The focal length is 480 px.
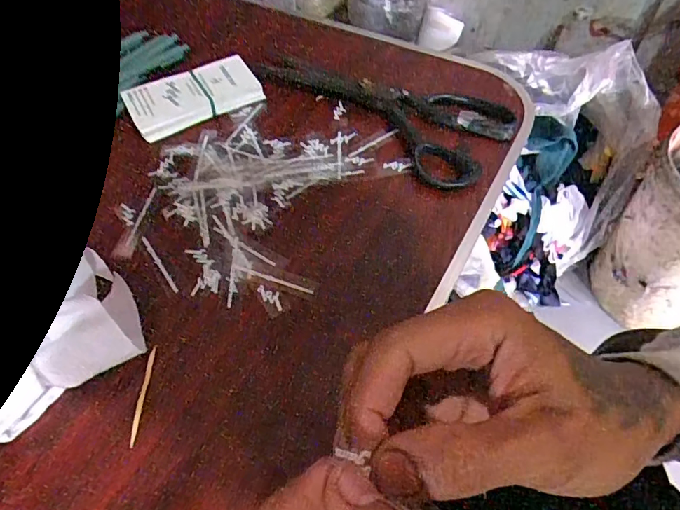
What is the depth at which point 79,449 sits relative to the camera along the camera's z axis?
0.260m

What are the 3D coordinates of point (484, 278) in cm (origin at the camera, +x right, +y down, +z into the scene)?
(30.0, 4.9, 100.1)

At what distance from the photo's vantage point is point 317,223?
0.352 metres

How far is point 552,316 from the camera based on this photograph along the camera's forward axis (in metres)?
1.049

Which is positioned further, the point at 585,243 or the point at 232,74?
the point at 585,243

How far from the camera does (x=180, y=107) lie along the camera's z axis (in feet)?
1.322

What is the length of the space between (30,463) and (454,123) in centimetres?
36.8

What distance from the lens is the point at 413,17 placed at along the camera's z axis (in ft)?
3.996

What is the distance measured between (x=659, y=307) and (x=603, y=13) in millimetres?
688

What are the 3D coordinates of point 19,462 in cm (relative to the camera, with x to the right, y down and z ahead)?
(-17.0, 11.0, 25.5)

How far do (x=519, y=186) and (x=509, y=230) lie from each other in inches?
3.60

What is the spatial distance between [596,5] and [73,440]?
4.060 feet

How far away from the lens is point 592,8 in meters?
1.052

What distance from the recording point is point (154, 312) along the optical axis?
1.008 feet

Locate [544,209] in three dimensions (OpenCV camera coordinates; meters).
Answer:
(0.409, -0.091, 0.961)

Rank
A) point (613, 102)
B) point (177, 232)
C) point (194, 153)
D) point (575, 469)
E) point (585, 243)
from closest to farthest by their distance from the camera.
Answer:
point (575, 469) < point (177, 232) < point (194, 153) < point (613, 102) < point (585, 243)

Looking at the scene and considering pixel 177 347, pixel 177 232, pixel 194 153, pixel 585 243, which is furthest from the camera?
pixel 585 243

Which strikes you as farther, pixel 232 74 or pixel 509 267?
pixel 509 267

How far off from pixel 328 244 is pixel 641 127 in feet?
2.763

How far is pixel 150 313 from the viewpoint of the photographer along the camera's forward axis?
12.10 inches

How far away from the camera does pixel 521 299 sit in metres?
1.047

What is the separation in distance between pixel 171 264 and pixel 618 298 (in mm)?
928
